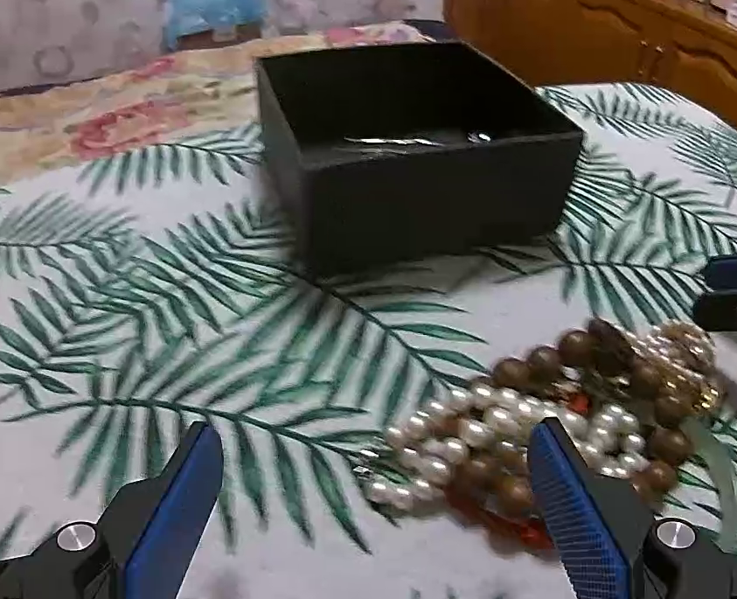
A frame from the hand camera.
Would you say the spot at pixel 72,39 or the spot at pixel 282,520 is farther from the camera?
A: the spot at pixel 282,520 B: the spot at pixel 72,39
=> B
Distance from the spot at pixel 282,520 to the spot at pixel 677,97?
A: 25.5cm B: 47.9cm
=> B
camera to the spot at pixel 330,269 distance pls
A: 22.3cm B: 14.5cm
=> A
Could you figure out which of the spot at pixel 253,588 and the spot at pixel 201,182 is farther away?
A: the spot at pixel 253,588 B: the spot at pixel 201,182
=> B
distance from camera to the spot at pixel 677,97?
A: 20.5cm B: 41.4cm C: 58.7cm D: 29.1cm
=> B
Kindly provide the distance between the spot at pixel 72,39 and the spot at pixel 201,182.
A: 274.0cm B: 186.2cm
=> B
